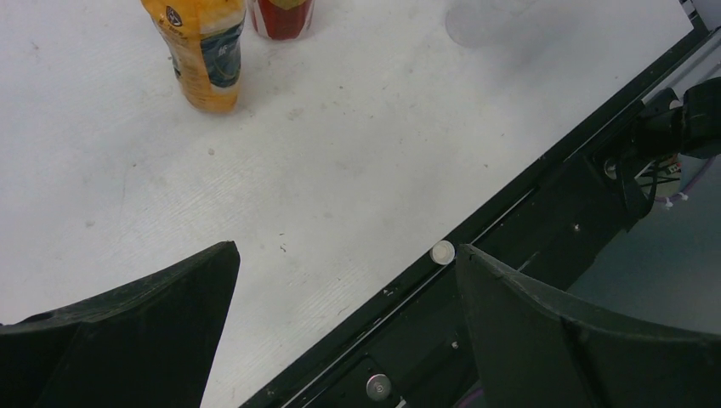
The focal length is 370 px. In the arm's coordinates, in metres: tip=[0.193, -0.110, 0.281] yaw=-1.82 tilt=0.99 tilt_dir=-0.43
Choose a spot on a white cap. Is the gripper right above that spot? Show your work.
White cap: pixel (441, 251)
Where the gripper would land: (291, 242)
Gap right in the image ≈ 0.184 m
Gap up in the image ≈ -0.011 m
Image right, in the arm's axes = (cos(yaw), sin(yaw)) = (cos(-1.82), sin(-1.82)) = (-0.247, -0.969)
Image up, in the arm's axes = (-sin(yaw), cos(yaw)) = (0.969, -0.247)
Move = gap right × image right + gap up × image up = 0.184 × (-0.247, -0.969) + (-0.011) × (0.969, -0.247) = (-0.056, -0.176) m
Goal = tip + move = (0.193, -0.110) + (-0.056, -0.176) = (0.137, -0.286) m
Distance to move = √((-0.056)² + (-0.176)²) = 0.185 m
Lined up (within 0.02 m)? 0.185 ≥ 0.02, so no
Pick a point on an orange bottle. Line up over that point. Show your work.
Orange bottle: pixel (199, 25)
Where the gripper would land: (291, 242)
Gap right in the image ≈ -0.076 m
Gap up in the image ≈ 0.141 m
Image right, in the arm's axes = (cos(yaw), sin(yaw)) = (cos(-1.82), sin(-1.82)) = (-0.247, -0.969)
Image up, in the arm's axes = (-sin(yaw), cos(yaw)) = (0.969, -0.247)
Move = gap right × image right + gap up × image up = -0.076 × (-0.247, -0.969) + 0.141 × (0.969, -0.247) = (0.155, 0.039) m
Goal = tip + move = (0.193, -0.110) + (0.155, 0.039) = (0.348, -0.071) m
Distance to move = √(0.155² + 0.039²) = 0.160 m
Lined up to begin with (within 0.02 m)? 0.160 ≥ 0.02, so no
